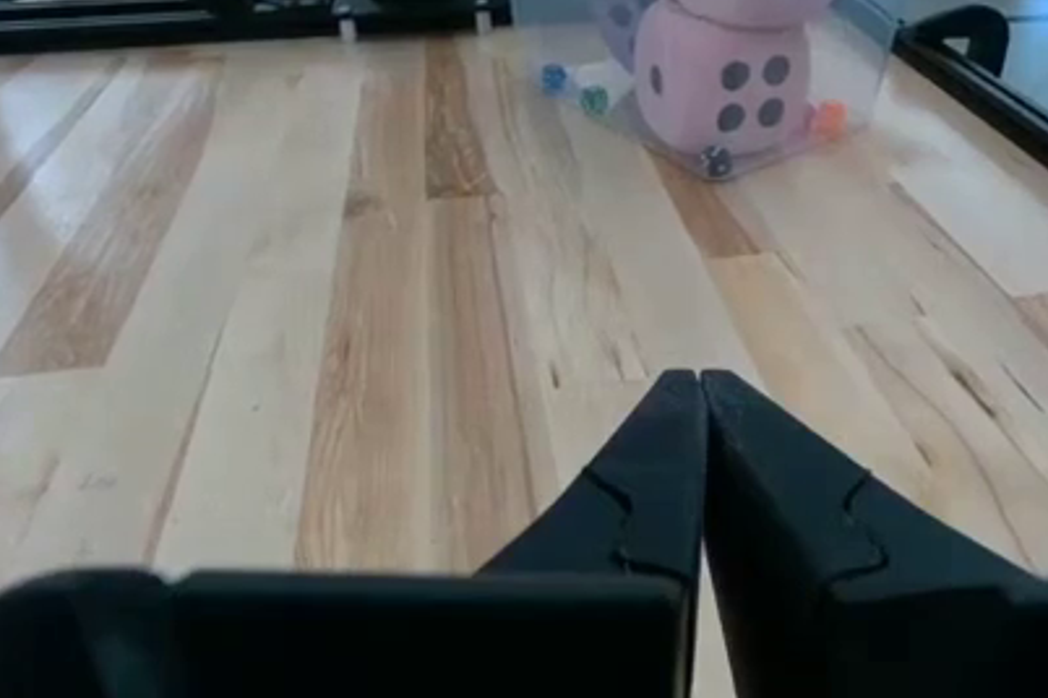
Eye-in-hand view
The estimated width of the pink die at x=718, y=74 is 10 centimeters.
